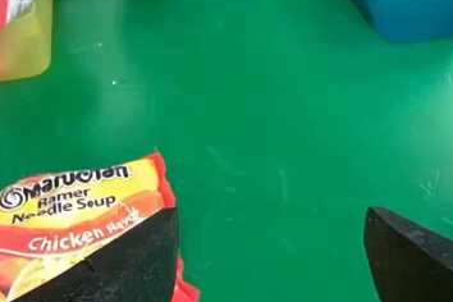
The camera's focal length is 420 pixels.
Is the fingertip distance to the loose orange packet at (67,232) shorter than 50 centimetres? Yes.
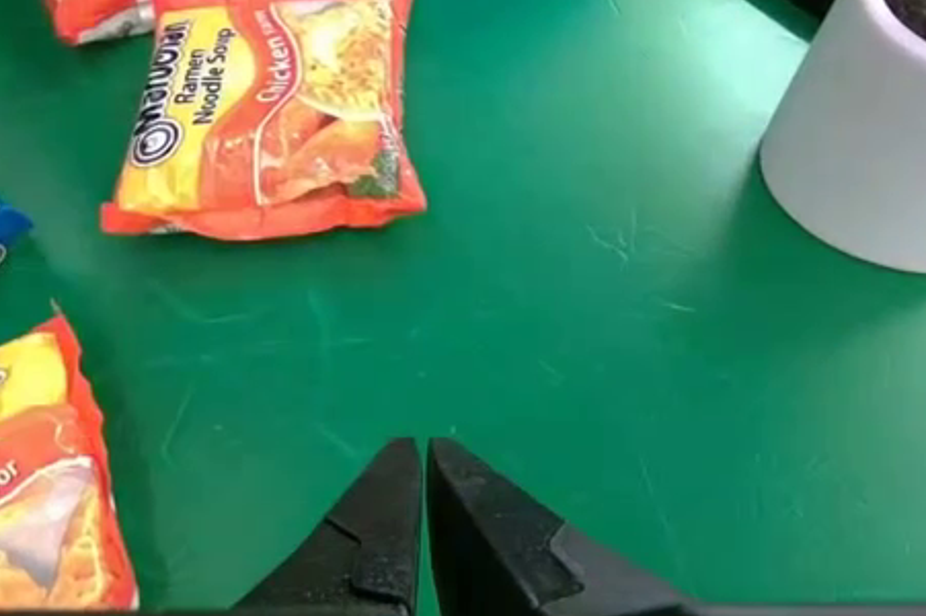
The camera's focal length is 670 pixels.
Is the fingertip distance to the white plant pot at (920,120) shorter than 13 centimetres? No.
